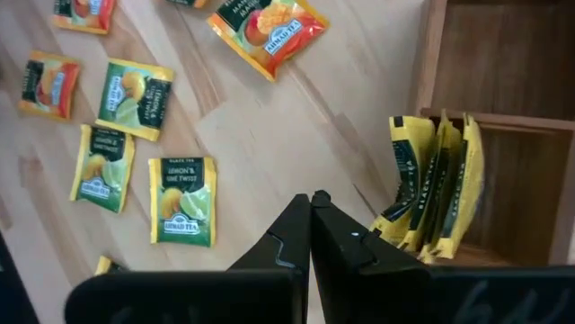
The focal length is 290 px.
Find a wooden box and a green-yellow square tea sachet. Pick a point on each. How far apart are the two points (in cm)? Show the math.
Wooden box: pixel (494, 68), depth ≈ 18.1 cm
Green-yellow square tea sachet: pixel (182, 176), depth ≈ 25.4 cm
Difference in the image plane ≈ 23.1 cm
Depth difference = 25.4 - 18.1 = 7.3 cm
Straight-line distance = sqrt(difference in the image plane^2 + depth difference^2) = sqrt(23.1^2 + 7.3^2) = 24.2 cm
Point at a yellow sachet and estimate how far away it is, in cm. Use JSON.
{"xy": [411, 130], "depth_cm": 13.7}
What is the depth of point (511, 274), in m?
0.035
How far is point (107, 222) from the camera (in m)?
0.283
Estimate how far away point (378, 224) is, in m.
0.140
